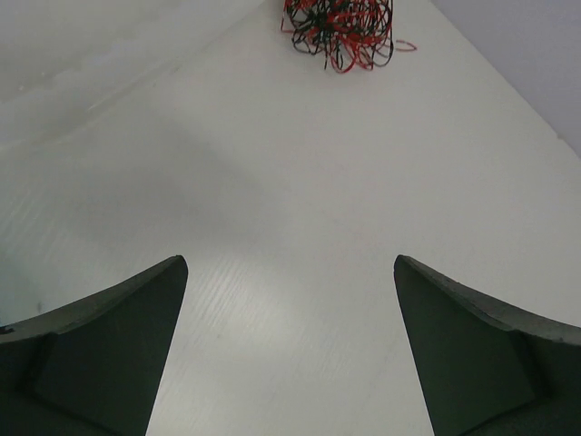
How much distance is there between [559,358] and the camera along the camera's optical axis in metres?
0.058

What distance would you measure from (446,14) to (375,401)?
41.6 centimetres

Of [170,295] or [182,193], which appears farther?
[182,193]

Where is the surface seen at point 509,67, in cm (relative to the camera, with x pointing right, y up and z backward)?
(24.6, 17.7, -39.9)

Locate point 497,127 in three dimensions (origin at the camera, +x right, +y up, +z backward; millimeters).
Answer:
(244, 114, -421)

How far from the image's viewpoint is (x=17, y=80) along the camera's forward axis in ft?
0.805

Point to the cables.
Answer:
(337, 32)

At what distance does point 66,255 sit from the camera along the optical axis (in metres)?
0.261

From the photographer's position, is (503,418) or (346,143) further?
(346,143)

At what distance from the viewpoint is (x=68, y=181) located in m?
0.260

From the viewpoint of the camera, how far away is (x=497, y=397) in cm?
7.6

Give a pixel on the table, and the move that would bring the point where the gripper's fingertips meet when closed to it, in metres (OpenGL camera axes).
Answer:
(300, 181), offset (0.009, 0.056, -0.179)

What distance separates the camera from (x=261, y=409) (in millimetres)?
318

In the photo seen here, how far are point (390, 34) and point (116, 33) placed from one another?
0.252 meters

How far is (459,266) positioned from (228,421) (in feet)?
0.954

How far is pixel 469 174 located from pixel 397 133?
109 mm

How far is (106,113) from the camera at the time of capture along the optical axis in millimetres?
268

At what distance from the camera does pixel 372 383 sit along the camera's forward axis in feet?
1.184
